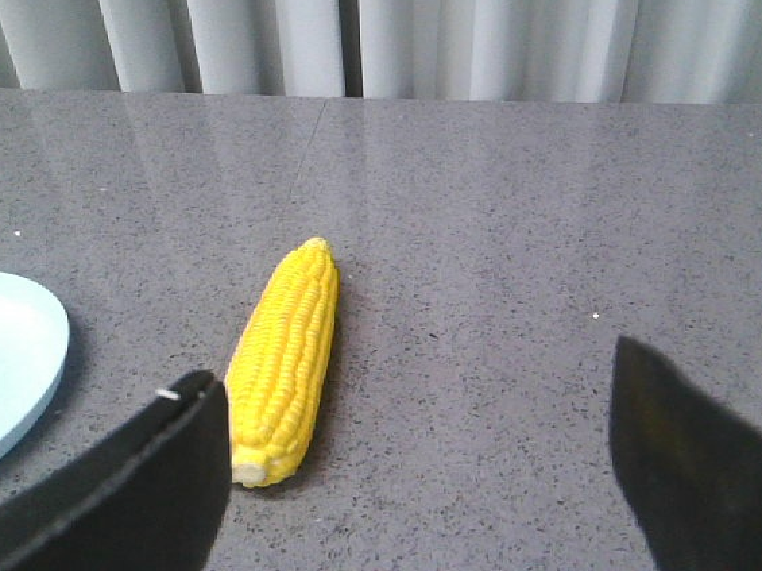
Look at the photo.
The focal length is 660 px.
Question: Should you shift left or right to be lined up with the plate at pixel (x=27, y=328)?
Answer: left

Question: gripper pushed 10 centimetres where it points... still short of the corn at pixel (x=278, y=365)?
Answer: yes

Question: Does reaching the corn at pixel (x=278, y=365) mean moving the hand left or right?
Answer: left

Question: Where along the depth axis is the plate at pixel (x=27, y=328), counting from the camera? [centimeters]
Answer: about 40.5 centimetres

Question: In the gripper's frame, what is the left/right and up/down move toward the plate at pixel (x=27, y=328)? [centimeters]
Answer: left 23.7 centimetres / down 12.6 centimetres

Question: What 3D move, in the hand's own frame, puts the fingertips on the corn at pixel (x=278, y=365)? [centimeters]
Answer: left 7.0 centimetres / down 10.7 centimetres / forward 18.7 centimetres

